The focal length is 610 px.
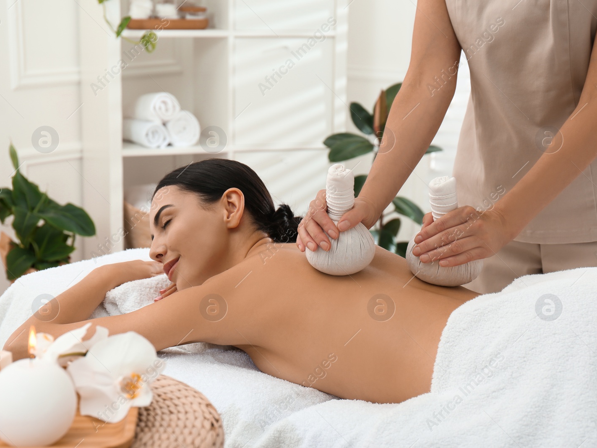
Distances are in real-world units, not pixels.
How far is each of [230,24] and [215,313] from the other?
1.71 m

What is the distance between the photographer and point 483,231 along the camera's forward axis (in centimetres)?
98

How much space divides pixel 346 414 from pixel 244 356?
0.38m

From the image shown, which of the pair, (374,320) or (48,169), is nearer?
(374,320)

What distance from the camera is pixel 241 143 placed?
104 inches

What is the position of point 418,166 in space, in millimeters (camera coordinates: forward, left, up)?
(3087, -603, 290)

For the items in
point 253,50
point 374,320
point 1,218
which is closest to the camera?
point 374,320

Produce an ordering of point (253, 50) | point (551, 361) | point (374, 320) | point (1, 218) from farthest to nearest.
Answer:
point (253, 50)
point (1, 218)
point (374, 320)
point (551, 361)

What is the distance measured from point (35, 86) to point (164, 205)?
1.54 metres

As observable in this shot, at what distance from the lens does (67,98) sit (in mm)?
2594

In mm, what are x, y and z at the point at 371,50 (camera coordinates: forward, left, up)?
(3208, -382, 910)

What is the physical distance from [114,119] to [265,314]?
1514 millimetres

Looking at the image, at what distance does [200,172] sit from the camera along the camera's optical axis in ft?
4.34

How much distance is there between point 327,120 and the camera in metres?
2.79

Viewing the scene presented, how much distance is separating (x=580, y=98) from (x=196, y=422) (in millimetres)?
864

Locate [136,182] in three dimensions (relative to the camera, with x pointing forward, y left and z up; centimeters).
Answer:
(292, 77, 20)

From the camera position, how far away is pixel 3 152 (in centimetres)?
240

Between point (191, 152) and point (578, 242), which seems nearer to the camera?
point (578, 242)

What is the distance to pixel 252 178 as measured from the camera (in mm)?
1387

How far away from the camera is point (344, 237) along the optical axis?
1067 mm

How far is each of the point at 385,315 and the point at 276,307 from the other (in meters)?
0.20

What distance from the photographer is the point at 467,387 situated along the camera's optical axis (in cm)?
91
